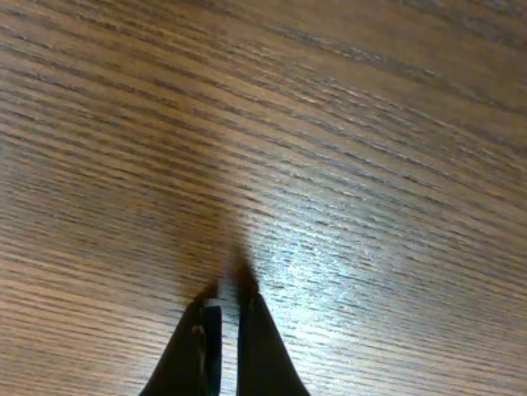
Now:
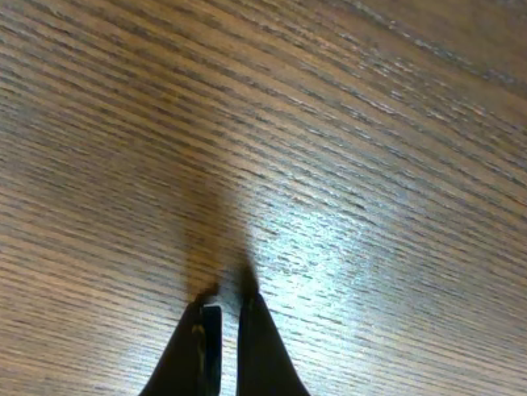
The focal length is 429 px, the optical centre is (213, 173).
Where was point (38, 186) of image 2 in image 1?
out of view
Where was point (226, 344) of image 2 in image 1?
on the gripper
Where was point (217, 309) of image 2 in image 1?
on the gripper
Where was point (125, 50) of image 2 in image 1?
out of view
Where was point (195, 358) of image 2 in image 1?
on the gripper
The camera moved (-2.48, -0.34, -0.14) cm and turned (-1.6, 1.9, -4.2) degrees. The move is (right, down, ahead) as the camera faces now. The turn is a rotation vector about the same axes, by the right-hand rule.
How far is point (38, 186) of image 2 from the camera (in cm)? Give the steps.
Same point in image 1: out of view, so can't triangulate
Depth ≈ 7.7 cm
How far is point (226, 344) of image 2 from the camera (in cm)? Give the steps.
Same point in image 1: it moves with the camera, so can't triangulate
Depth ≈ 7.1 cm
